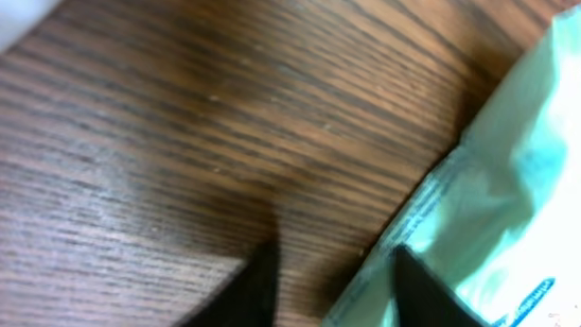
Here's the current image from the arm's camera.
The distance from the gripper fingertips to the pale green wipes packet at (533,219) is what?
5.1 cm
